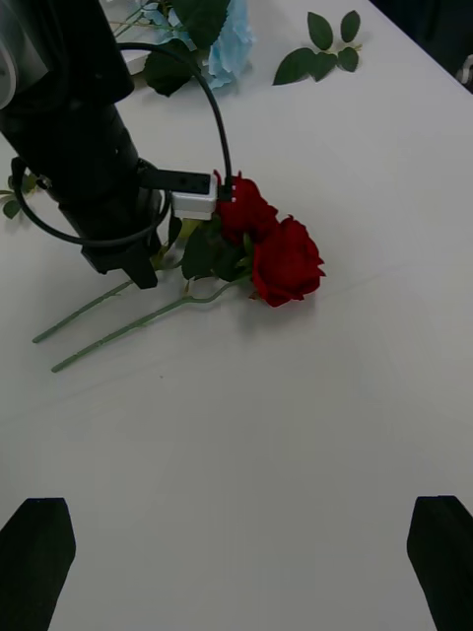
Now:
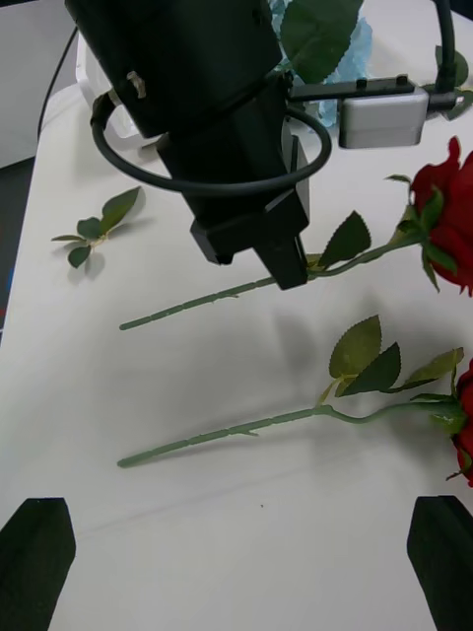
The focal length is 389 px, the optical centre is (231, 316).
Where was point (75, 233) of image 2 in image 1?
[7, 188]
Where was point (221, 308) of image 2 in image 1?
hidden
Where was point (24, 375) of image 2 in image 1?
out of view
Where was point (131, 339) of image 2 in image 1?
[63, 274]
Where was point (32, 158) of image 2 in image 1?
out of view
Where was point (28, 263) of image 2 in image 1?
out of view
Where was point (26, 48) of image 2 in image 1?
out of view
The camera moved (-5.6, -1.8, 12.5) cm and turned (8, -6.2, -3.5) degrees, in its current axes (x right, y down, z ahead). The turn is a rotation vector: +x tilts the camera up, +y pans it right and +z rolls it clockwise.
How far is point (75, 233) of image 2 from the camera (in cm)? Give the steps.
Match in image 1: (7, 188)
Lens distortion: small
Without the rotation = (7, 188) rotated by (-8, 6.2, 3.5) degrees = (72, 240)
Parallax in y = 240 - 233 = 7 px, too small to triangulate
Depth ~ 51.2 cm
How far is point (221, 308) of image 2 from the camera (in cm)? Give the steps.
Match in image 1: hidden, so can't triangulate
Depth ~ 37.8 cm
